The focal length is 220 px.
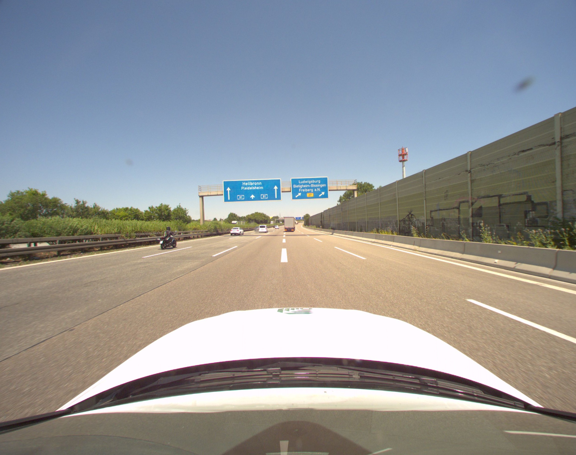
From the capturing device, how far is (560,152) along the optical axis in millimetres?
7672

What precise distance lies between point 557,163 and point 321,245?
1240 cm

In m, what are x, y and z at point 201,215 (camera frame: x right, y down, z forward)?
(-14.57, -1.65, 34.50)

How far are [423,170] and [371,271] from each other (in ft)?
41.2

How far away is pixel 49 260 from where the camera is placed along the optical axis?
34.2 feet

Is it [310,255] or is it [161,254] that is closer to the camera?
[310,255]

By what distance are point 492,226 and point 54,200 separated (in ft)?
160

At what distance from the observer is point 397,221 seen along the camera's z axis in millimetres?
20159

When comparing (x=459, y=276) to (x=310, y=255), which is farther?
(x=310, y=255)

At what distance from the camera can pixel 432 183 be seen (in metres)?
15.0

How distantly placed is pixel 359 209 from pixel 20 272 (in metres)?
29.9

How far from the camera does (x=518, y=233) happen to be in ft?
30.6

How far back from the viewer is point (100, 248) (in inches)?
572

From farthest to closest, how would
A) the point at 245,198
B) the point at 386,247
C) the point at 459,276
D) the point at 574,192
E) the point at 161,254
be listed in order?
the point at 245,198 → the point at 386,247 → the point at 161,254 → the point at 574,192 → the point at 459,276

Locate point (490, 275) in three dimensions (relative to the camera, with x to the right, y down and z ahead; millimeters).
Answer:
(6051, 1471, 6560)

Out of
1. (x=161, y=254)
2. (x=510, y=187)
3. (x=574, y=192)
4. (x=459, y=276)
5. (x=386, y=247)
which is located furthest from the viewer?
(x=386, y=247)

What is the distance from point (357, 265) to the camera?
8.27 metres

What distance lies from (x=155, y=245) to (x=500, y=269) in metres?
17.3

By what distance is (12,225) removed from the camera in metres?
9.98

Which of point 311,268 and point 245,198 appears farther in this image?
point 245,198

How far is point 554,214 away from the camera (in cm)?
795

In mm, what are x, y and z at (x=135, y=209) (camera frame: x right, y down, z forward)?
(-34672, -3735, 47563)

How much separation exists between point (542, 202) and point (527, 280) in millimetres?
4548
